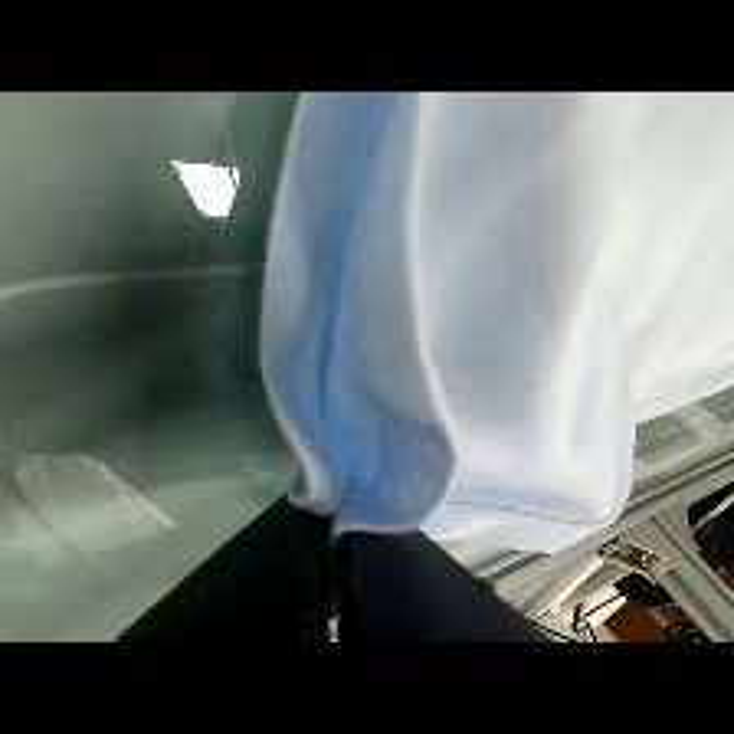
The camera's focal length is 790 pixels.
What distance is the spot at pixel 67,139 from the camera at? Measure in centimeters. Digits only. 8.2
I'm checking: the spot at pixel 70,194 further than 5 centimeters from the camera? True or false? true
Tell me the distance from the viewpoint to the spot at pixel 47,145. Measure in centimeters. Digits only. 8.1
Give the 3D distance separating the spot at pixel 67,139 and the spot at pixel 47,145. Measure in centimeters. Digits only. 0.2
